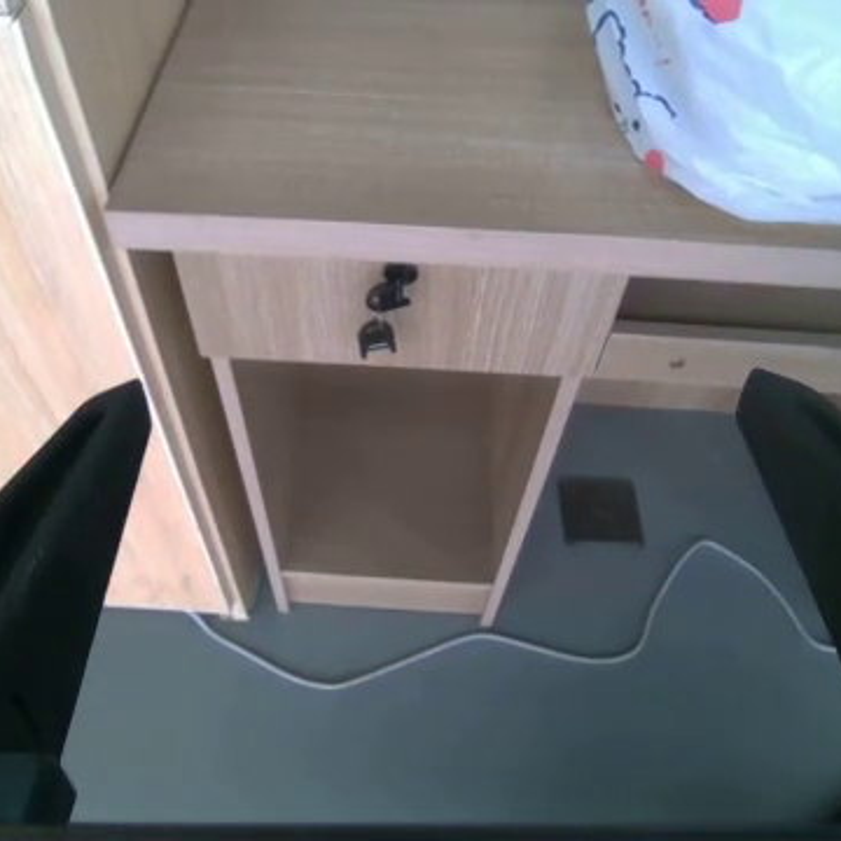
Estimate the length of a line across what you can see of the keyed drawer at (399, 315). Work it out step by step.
True size ≈ 27.4 cm
Endpoints: (187, 305), (610, 326)
Size in pixels = sqrt((610 - 187)^2 + (326 - 305)^2) = 424 px
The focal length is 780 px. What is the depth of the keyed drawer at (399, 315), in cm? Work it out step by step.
Depth = focal length * true size / size in pixels = 780 * 27.4 / 424 = 50.4 cm
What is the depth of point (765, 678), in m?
0.978
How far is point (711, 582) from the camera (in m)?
1.052
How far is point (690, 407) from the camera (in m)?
1.222
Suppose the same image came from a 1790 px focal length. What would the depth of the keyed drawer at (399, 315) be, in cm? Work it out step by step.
Depth = focal length * true size / size in pixels = 1790 * 27.4 / 424 = 115.7 cm
